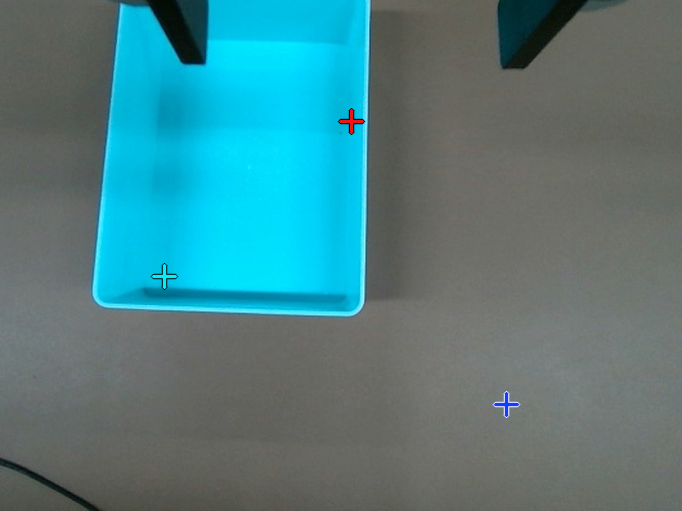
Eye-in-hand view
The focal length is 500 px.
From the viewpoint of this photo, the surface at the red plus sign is 53.0 cm away.
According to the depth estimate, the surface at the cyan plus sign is 53.6 cm from the camera.
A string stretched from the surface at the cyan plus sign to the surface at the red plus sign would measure 26.4 cm.
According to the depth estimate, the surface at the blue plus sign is 54.3 cm from the camera.
